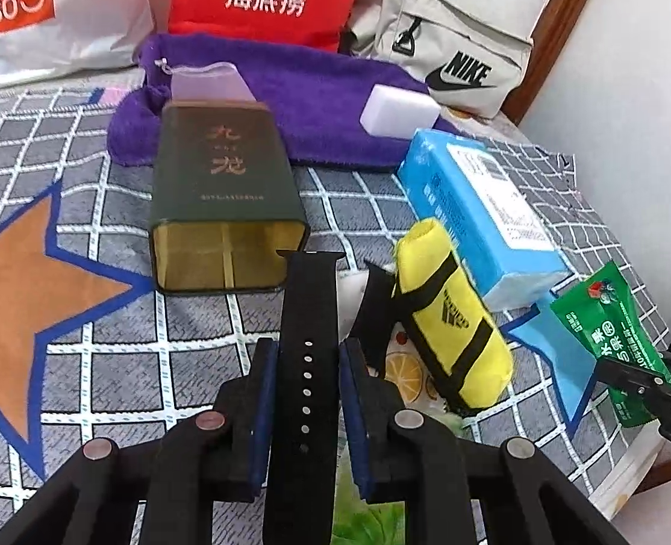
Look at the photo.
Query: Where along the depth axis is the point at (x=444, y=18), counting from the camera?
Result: 42.5 centimeters
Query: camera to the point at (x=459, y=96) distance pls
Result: 51.5 centimeters
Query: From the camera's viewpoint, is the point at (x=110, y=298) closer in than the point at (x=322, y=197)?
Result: yes
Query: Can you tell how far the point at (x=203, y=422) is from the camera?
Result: 7.3 centimeters
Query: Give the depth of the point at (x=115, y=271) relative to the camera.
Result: 18.8 centimeters
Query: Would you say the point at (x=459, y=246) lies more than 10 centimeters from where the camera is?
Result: yes
